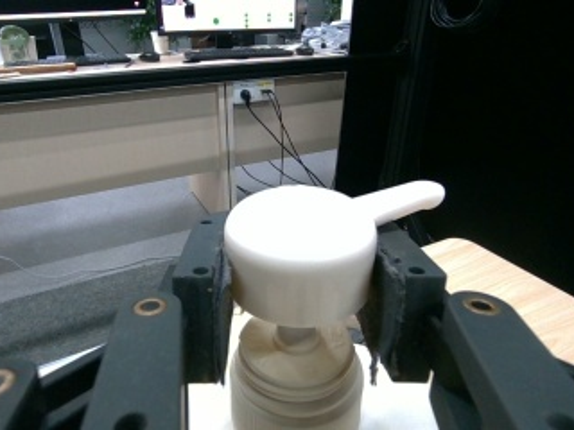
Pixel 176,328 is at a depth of 2.5 in.
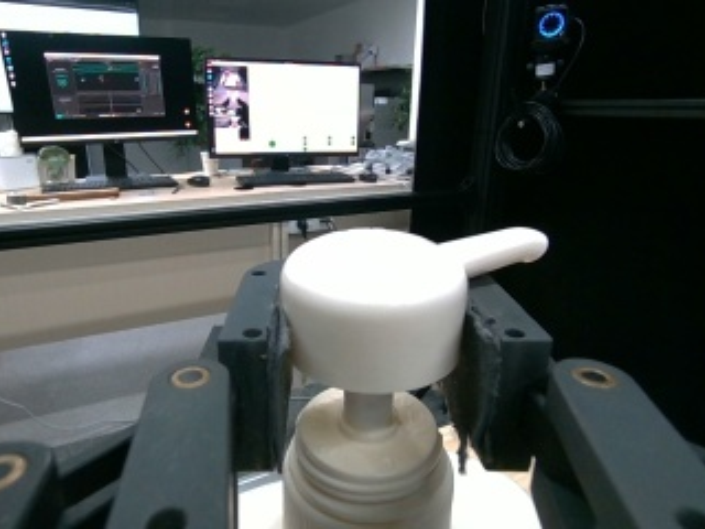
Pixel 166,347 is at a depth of 80.6 in.
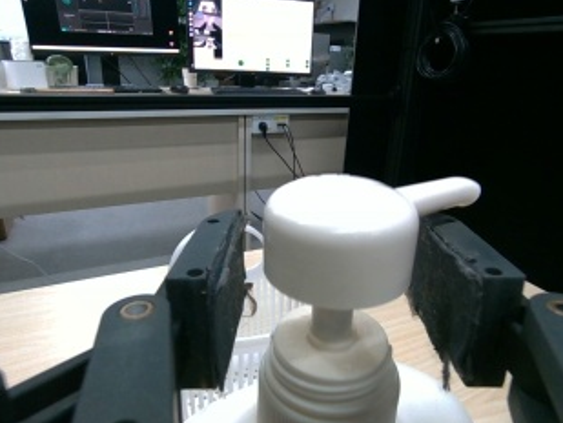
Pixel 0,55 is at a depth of 145.2 in.
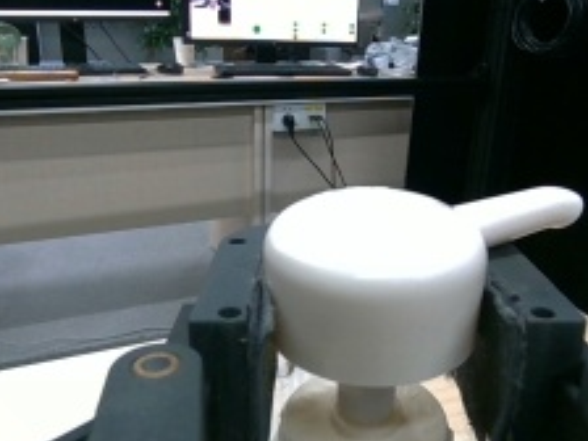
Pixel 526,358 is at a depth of 2.9 in.
